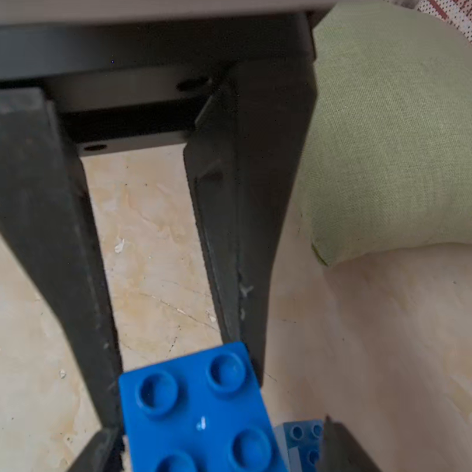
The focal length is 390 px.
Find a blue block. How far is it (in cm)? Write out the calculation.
Position in the image: (206, 459)
Edges: (131, 458), (267, 413)
Size in the image = sqrt((267 - 131)^2 + (458 - 413)^2) = 143 px
Physical size: about 3.1 cm
Distance = focal length * physical size / size in the image = 390 * 3.1 / 143 = 8.5 cm
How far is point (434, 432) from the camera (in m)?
0.39
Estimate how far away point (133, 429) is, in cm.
8.6
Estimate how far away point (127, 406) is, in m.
0.09
